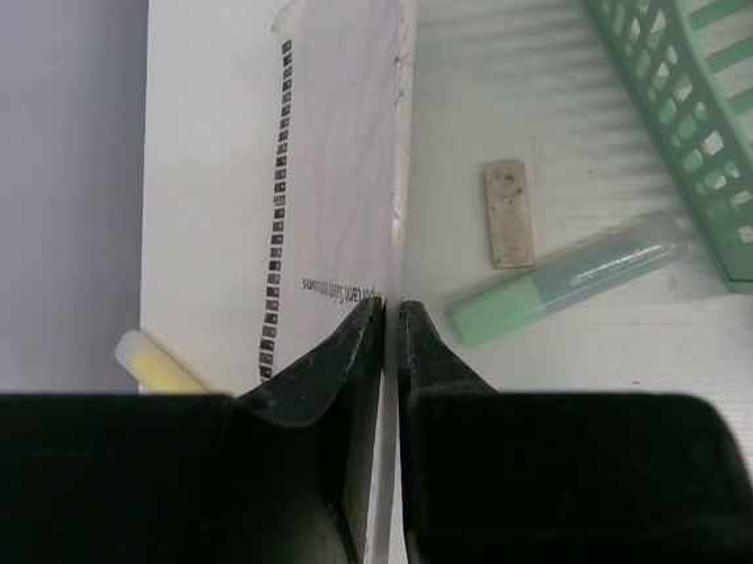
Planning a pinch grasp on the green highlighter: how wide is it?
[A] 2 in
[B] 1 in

B

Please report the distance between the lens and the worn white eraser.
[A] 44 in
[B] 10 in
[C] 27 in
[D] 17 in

B

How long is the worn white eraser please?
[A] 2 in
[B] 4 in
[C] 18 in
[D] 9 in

A

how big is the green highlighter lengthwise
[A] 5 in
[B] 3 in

A

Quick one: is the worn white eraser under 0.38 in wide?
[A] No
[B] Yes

A

